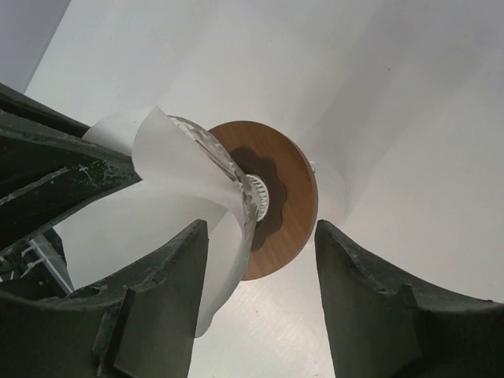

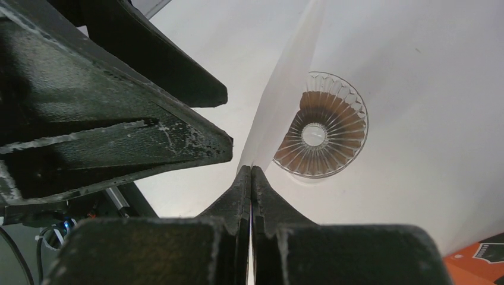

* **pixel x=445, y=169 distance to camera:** 0.385 metres.
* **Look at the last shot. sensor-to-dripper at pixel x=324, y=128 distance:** 0.289 metres.
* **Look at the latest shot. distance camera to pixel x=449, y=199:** 0.374 metres.
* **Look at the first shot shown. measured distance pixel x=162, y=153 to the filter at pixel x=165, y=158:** 0.002 metres.
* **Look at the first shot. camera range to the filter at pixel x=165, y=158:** 0.136 metres.
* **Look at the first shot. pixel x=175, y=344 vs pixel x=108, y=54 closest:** Pixel x=175, y=344.
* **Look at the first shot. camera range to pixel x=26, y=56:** 0.570 metres.
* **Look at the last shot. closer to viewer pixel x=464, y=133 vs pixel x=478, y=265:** Pixel x=478, y=265.
